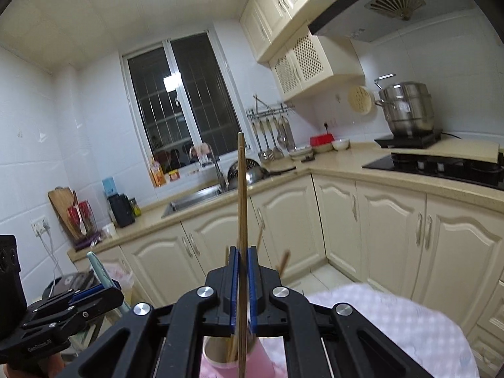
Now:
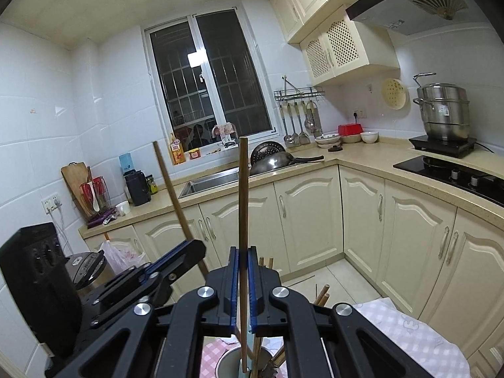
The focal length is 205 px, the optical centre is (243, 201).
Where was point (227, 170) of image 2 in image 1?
[205, 189]
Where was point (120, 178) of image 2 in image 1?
[104, 202]
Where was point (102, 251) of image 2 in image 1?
[92, 271]
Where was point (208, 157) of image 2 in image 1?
[187, 178]
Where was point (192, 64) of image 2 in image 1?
[168, 89]
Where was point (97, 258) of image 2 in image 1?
[88, 277]
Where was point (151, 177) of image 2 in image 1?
[134, 200]
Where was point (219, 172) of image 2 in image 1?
[198, 191]
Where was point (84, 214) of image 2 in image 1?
[71, 237]
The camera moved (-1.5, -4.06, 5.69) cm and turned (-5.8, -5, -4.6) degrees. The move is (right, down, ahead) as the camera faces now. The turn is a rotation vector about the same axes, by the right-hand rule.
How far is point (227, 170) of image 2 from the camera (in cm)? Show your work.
In image 1: (205, 189)
Lens distortion: small
Without the rotation = (205, 189) rotated by (5.8, 5, 4.6) degrees = (225, 166)
Parallax in y = 166 - 170 = -4 px, too small to triangulate
Depth by eye ≈ 153.2 cm
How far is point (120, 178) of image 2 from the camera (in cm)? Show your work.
In image 1: (104, 202)
Lens distortion: too large to triangulate
Depth by eye ≈ 141.6 cm
